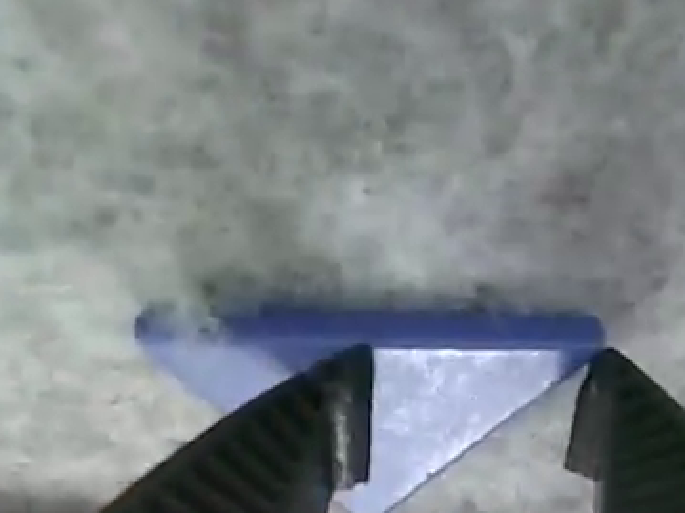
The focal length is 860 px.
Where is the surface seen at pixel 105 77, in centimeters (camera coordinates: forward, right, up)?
(10.7, -2.9, 2.2)

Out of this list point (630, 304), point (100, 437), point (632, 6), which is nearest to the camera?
point (632, 6)

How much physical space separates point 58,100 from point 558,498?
9.5 cm

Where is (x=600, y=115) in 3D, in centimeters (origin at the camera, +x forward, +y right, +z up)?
(10.3, 3.1, 1.7)

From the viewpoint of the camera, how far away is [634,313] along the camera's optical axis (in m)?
0.117

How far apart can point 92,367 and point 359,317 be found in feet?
0.136

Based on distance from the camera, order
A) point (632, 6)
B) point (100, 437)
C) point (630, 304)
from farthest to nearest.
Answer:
point (100, 437)
point (630, 304)
point (632, 6)

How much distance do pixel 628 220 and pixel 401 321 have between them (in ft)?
0.108

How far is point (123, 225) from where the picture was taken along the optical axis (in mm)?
118

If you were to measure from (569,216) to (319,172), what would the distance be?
0.107ft

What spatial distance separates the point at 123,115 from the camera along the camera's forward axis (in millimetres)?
109

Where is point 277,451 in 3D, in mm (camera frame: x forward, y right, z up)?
(105, -8, -23)

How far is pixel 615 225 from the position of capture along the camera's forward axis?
110 mm

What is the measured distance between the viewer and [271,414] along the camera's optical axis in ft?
0.362

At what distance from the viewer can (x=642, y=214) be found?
0.358 feet

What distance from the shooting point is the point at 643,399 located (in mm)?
108

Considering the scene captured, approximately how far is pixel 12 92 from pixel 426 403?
6.7cm

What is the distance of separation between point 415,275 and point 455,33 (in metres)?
0.034

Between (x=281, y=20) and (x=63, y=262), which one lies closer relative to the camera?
(x=281, y=20)

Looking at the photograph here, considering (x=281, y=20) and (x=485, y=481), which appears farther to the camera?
(x=485, y=481)

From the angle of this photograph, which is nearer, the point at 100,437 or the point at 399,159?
the point at 399,159

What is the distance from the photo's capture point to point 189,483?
0.099 meters

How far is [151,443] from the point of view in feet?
0.455
